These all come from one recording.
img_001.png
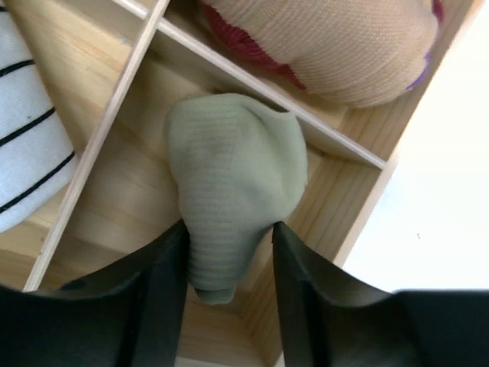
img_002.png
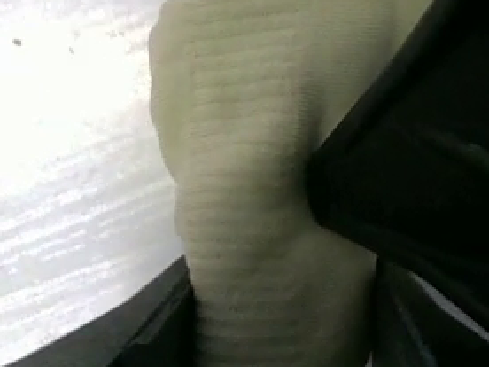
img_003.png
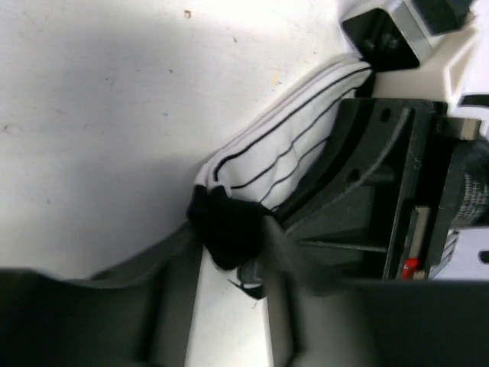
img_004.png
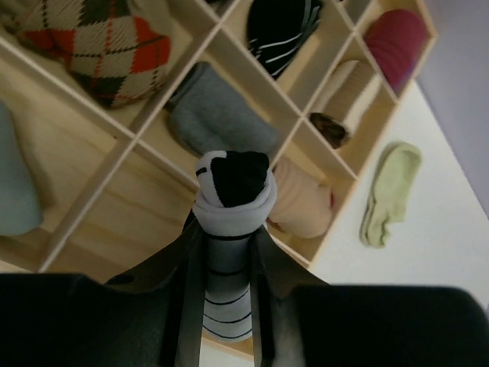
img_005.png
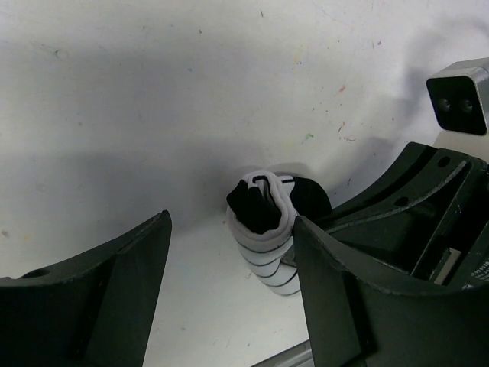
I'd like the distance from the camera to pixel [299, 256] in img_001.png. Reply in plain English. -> Pixel [299, 256] in img_001.png has a depth from the camera of 0.098 m.
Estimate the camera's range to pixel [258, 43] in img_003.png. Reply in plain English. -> Pixel [258, 43] in img_003.png has a depth from the camera of 0.143 m.
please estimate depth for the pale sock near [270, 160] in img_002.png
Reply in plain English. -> The camera depth at the pale sock near [270, 160] in img_002.png is 0.120 m.
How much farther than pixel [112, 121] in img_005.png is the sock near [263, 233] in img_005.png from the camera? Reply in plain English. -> The distance from the camera to the sock near [263, 233] in img_005.png minus the distance to pixel [112, 121] in img_005.png comes out to 0.029 m.
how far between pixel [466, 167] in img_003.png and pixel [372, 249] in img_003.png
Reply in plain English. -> In the real scene, pixel [466, 167] in img_003.png and pixel [372, 249] in img_003.png are separated by 0.068 m, point to point.
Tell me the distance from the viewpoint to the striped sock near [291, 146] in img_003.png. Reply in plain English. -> The camera depth at the striped sock near [291, 146] in img_003.png is 0.173 m.
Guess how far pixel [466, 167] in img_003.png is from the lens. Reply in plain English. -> Pixel [466, 167] in img_003.png appears at a camera distance of 0.159 m.
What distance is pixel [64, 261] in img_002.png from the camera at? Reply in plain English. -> The distance from the camera to pixel [64, 261] in img_002.png is 0.156 m.
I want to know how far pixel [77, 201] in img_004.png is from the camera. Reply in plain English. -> The camera is separated from pixel [77, 201] in img_004.png by 0.229 m.
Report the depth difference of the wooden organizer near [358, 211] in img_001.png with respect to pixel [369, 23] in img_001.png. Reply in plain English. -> Taking pixel [369, 23] in img_001.png as the reference, the wooden organizer near [358, 211] in img_001.png is farther away by 0.037 m.
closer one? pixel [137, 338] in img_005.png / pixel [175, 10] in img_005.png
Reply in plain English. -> Of pixel [137, 338] in img_005.png and pixel [175, 10] in img_005.png, the lower depth value goes to pixel [137, 338] in img_005.png.
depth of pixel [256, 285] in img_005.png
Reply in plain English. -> The estimated depth of pixel [256, 285] in img_005.png from the camera is 0.230 m.
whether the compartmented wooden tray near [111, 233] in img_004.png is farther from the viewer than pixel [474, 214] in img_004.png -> no
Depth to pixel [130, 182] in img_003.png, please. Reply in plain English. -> The z-distance from the camera to pixel [130, 182] in img_003.png is 0.123 m.
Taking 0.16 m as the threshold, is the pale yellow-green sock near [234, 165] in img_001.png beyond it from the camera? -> no
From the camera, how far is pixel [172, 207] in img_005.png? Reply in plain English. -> Relative to the camera, pixel [172, 207] in img_005.png sits at a depth of 0.163 m.
